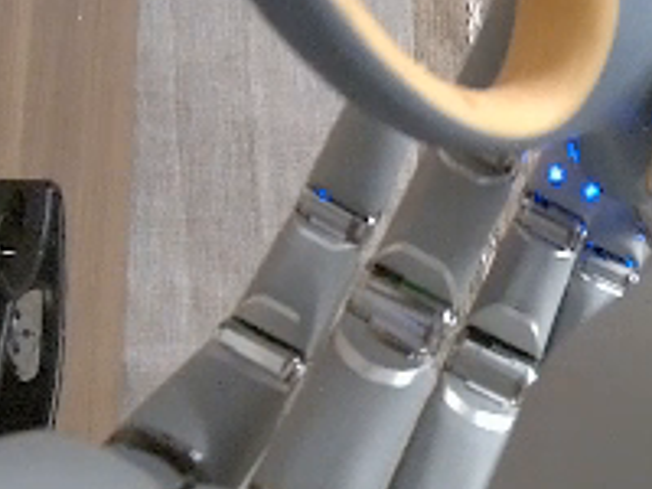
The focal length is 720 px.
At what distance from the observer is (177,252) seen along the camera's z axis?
639 mm

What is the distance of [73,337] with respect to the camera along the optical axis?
535mm

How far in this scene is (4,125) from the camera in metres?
0.47

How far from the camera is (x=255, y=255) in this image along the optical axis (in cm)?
63.2

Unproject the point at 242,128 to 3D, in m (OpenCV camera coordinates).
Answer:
(-0.060, -0.085, 0.659)

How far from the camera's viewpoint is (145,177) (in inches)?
25.89

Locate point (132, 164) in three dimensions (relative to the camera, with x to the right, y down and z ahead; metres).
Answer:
(-0.144, -0.054, 0.658)

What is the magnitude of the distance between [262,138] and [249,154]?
0.055 feet

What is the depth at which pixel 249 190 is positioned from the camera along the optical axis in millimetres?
645

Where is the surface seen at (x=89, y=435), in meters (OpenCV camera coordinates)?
(-0.156, 0.126, 0.549)

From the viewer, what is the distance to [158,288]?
2.079 ft

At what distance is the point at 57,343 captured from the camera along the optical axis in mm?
393

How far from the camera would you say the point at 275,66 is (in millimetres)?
670
